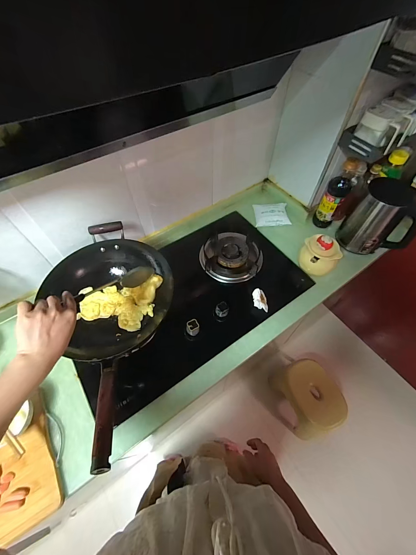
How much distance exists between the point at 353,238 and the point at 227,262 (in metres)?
0.473

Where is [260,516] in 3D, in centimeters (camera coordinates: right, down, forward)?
(6.3, 28.6, 29.6)

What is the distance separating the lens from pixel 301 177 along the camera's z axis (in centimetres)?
92.3

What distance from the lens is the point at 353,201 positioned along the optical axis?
917 millimetres

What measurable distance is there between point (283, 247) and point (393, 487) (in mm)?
1514

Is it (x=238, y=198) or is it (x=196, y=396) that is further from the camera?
(x=238, y=198)

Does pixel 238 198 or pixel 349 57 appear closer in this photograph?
pixel 349 57

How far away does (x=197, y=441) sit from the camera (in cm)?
130.6

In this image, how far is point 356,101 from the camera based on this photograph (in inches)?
25.80

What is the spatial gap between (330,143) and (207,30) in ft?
1.555

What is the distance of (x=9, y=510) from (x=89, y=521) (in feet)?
3.003

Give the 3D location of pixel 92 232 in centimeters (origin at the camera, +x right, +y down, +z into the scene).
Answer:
(-33.9, -13.4, 70.7)

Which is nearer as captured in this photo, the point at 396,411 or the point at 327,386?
the point at 327,386

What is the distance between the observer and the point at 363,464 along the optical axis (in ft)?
4.623

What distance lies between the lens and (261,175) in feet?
3.421

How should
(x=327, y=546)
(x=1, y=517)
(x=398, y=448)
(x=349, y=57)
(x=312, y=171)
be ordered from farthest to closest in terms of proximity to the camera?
(x=398, y=448), (x=312, y=171), (x=349, y=57), (x=1, y=517), (x=327, y=546)

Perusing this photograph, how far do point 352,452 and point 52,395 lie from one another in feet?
5.405

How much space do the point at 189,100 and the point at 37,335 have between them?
96.5 centimetres

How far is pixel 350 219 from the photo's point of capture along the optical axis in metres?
0.848

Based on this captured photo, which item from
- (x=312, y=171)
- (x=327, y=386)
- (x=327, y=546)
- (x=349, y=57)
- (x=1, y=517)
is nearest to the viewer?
(x=327, y=546)

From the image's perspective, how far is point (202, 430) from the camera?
1316 mm

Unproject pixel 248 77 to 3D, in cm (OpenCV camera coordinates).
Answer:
(14.1, -70.0, 82.9)

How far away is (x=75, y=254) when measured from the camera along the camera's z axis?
680mm
